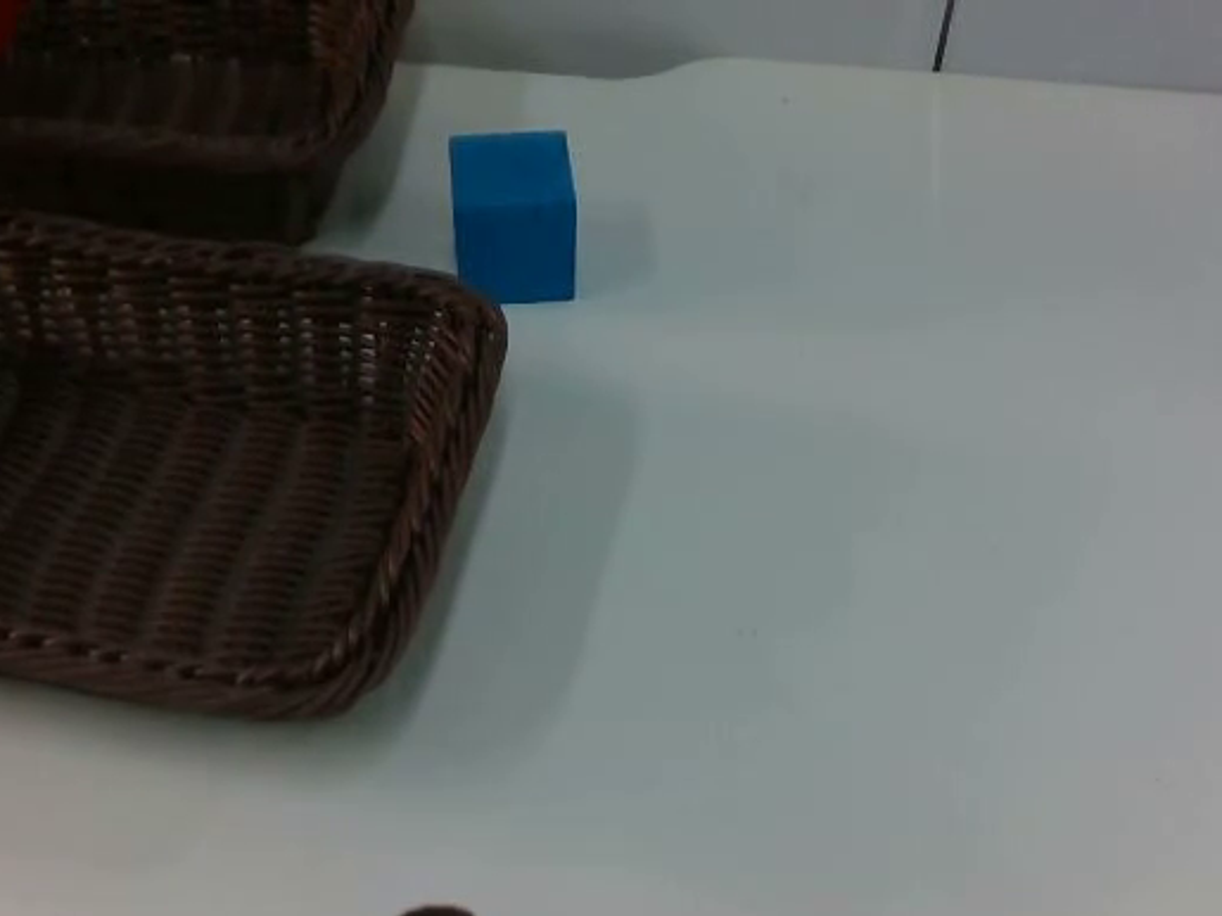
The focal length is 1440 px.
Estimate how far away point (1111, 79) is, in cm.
70.9
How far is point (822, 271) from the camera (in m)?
0.618
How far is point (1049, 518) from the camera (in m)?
0.525
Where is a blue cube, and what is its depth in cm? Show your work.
Location: (513, 179)
Opposite edges: (511, 133), (519, 301)
Apparent span = sqrt((519 - 511)^2 + (301 - 133)^2) = 168 px
Physical span: about 6.7 cm
Distance = focal length * physical span / apparent span = 1440 * 6.7 / 168 = 57.4 cm
